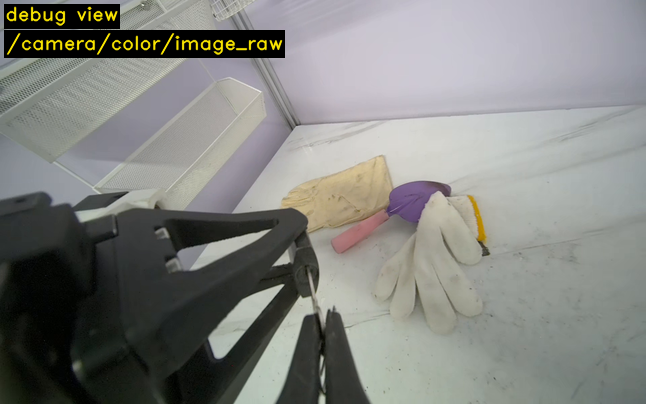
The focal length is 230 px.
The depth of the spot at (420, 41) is 43.0 cm.
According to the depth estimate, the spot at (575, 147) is 32.9 cm from the camera.
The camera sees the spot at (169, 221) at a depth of 9.7 cm.
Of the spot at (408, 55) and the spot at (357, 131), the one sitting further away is the spot at (357, 131).
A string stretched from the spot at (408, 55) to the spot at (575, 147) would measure 30.7 cm.
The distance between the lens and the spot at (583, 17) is 31.0 cm.
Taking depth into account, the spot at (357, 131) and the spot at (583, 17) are 38.5 cm apart.
